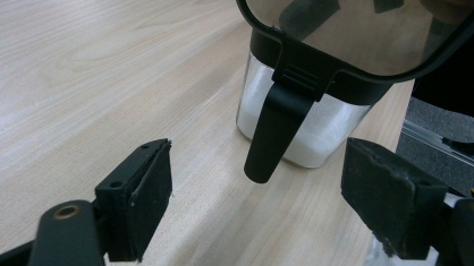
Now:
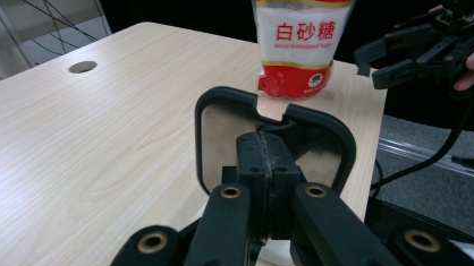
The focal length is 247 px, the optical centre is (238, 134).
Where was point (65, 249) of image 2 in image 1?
[32, 112]
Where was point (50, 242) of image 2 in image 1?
[12, 102]
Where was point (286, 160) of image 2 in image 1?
on the gripper
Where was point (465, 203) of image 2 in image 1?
[445, 181]
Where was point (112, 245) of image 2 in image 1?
[95, 117]
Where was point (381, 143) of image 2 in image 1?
hidden
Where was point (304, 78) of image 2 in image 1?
out of view
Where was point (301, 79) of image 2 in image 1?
out of view
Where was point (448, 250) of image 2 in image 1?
on the gripper
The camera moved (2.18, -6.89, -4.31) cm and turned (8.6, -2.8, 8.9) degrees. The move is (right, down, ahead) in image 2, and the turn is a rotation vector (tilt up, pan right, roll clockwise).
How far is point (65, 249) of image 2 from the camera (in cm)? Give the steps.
Same point in image 1: (32, 112)
Lens distortion: small
Corrected for the turn = (32, 112) rotated by (-8.6, 2.8, -8.9) degrees = (52, 179)
Disparity in y = 179 - 249 = -70 px
Pixels from centre = 179 - 134 = 45 px
Depth = (focal length * move down - pixels from centre * move ahead) / disparity = (247 * (-6.89) - 45 * (-4.31)) / (-70) = (-1701.83 - (-193.95)) / (-70) = -1507.88 / (-70) = 21.5 cm
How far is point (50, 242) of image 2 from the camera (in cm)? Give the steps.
Same point in image 1: (12, 102)
Lens distortion: small
Corrected for the turn = (12, 102) rotated by (-8.6, 2.8, -8.9) degrees = (33, 173)
Disparity in y = 173 - 242 = -69 px
Pixels from centre = 173 - 134 = 39 px
Depth = (focal length * move down - pixels from centre * move ahead) / disparity = (247 * (-6.89) - 39 * (-4.31)) / (-69) = (-1701.83 - (-168.09)) / (-69) = -1533.74 / (-69) = 22.2 cm
